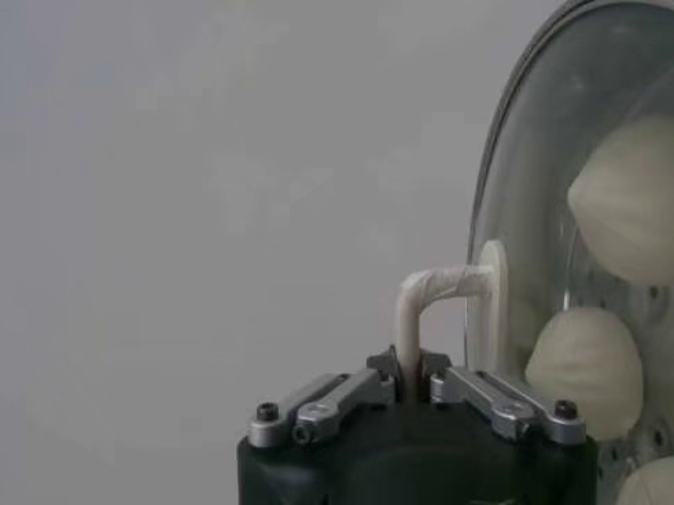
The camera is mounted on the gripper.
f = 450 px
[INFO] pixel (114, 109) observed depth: 55.8 cm.
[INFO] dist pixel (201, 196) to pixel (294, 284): 15.0 cm.
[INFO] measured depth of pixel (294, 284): 52.7 cm.
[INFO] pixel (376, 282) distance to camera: 52.3 cm.
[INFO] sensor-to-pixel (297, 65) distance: 56.1 cm.
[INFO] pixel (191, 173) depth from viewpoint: 54.7 cm.
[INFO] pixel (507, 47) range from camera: 55.3 cm.
